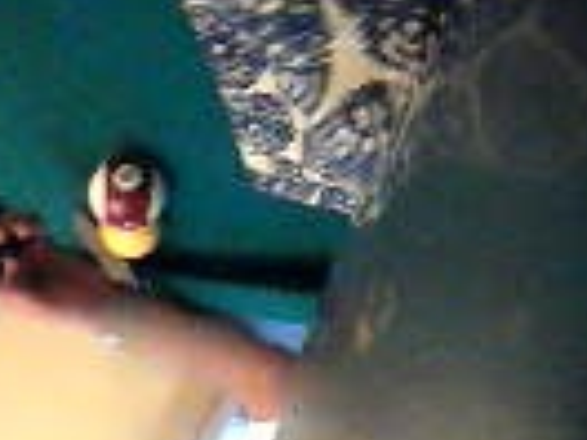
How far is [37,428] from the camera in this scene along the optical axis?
67.13 inches

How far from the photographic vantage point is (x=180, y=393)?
2.30 meters

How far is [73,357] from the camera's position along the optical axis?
6.635 feet

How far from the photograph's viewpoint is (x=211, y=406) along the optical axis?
2192 millimetres

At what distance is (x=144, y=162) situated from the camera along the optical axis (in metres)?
0.24

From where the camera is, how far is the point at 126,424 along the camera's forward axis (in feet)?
6.78

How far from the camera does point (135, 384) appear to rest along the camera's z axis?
2207 millimetres

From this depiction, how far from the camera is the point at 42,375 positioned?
1.85 metres

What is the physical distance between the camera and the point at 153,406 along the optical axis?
2220mm
